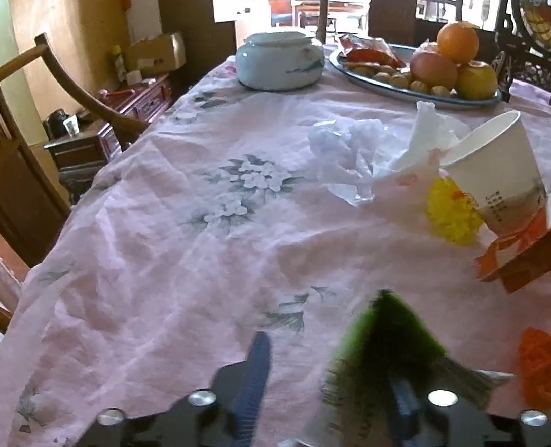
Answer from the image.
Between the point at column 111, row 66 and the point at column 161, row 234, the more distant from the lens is the point at column 111, row 66.
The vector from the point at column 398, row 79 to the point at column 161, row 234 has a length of 37.6 cm.
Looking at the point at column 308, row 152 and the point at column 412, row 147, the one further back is the point at column 308, row 152.
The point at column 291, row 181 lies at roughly 26.1 cm from the camera.
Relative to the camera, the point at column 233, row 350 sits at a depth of 16.0 cm.
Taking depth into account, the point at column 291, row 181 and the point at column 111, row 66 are 220.9 cm apart.
